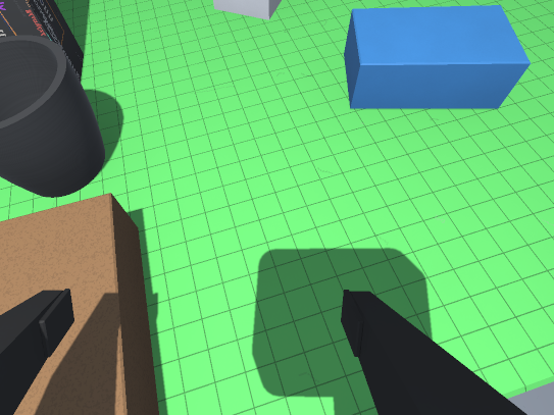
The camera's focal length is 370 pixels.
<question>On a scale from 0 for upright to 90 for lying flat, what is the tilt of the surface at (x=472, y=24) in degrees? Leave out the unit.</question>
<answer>90</answer>
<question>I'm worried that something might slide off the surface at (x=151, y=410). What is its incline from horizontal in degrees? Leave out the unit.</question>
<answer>90</answer>
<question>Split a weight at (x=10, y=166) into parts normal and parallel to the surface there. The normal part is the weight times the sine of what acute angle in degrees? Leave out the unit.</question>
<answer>5</answer>
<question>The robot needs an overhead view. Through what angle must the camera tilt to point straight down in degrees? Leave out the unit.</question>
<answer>28</answer>
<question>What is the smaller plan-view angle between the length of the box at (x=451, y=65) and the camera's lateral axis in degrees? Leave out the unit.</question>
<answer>1</answer>
